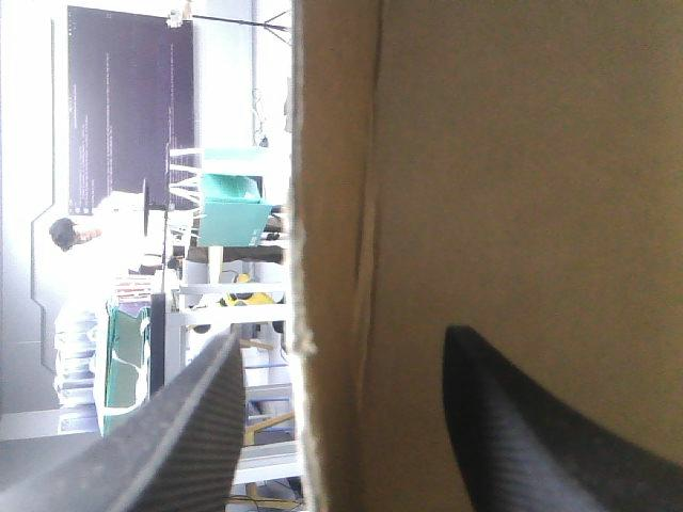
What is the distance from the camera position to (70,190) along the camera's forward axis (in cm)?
446.6

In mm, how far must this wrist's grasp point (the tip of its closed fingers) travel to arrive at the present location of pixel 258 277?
3845

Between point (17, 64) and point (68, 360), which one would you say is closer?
point (68, 360)

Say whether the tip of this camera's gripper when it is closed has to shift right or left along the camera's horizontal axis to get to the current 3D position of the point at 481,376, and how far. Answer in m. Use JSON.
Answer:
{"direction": "right", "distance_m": 0.024}

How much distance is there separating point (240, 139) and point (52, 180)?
5.482 feet

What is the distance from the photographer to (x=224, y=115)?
5116 millimetres

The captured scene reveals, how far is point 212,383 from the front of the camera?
0.094 meters

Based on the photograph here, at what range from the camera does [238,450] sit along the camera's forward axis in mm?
113

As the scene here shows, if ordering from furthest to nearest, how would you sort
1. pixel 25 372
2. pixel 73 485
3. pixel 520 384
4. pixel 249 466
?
1. pixel 25 372
2. pixel 249 466
3. pixel 520 384
4. pixel 73 485

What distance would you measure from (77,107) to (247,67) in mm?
1544

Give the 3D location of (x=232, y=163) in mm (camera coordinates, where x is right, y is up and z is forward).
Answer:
(-648, 408, 3252)

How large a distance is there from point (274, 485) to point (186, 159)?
2.295 m

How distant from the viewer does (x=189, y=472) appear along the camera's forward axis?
0.082 meters

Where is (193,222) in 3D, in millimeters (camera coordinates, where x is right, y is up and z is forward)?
(-854, 44, 3143)

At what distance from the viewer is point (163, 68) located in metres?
4.636

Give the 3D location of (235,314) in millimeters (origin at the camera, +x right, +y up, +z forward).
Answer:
(-382, -317, 1981)

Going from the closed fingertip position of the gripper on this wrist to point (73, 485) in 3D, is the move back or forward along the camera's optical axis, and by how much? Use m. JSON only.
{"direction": "back", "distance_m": 0.055}

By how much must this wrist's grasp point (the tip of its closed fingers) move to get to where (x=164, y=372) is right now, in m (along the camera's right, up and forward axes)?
(-0.601, -0.467, 1.728)

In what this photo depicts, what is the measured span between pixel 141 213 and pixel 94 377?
96.1 cm

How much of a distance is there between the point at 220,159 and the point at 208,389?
3259mm

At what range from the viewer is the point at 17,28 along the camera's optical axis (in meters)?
4.157

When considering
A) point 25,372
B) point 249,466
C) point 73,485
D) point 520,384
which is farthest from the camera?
point 25,372

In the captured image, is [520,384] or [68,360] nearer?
[520,384]

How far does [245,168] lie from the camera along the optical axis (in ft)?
10.702

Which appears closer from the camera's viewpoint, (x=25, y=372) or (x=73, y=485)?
(x=73, y=485)

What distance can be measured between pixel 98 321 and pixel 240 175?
4.574 feet

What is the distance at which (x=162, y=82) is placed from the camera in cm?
465.2
